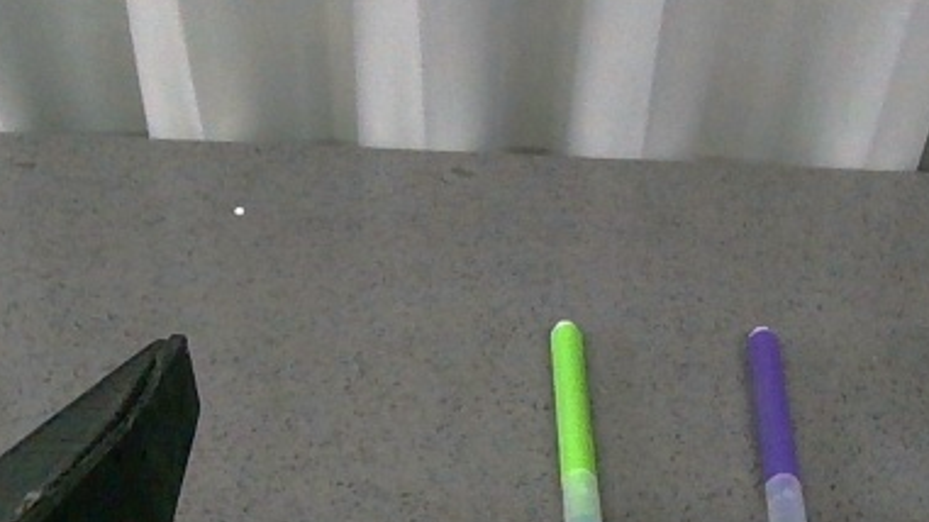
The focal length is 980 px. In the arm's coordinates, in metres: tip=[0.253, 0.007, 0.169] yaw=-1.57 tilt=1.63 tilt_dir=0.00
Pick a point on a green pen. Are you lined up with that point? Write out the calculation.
Green pen: pixel (571, 435)
Spot straight below the gripper: below the image
Gap right in the image ≈ 0.036 m
Gap up in the image ≈ 0.258 m
Image right, in the arm's axes = (cos(yaw), sin(yaw)) = (cos(-1.57), sin(-1.57)) = (0.001, -1.000)
Image up, in the arm's axes = (-sin(yaw), cos(yaw)) = (1.000, 0.001)
Move = gap right · image right + gap up · image up = 0.036 · (0.001, -1.000) + 0.258 · (1.000, 0.001) = (0.258, -0.036) m
New position = tip + move = (0.253, 0.007) + (0.258, -0.036) = (0.511, -0.029) m
Distance to move = √(0.258² + (-0.036)²) = 0.260 m
Lined up (within 0.02 m)? 0.260 ≥ 0.02, so no
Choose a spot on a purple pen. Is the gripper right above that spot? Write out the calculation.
Purple pen: pixel (776, 440)
Spot straight below the gripper: below the image
Gap right in the image ≈ 0.130 m
Gap up in the image ≈ 0.260 m
Image right, in the arm's axes = (cos(yaw), sin(yaw)) = (cos(-1.57), sin(-1.57)) = (0.001, -1.000)
Image up, in the arm's axes = (-sin(yaw), cos(yaw)) = (1.000, 0.001)
Move = gap right · image right + gap up · image up = 0.130 · (0.001, -1.000) + 0.260 · (1.000, 0.001) = (0.260, -0.130) m
New position = tip + move = (0.253, 0.007) + (0.260, -0.130) = (0.513, -0.123) m
Distance to move = √(0.260² + (-0.130)²) = 0.291 m
Lined up (within 0.02 m)? 0.291 ≥ 0.02, so no
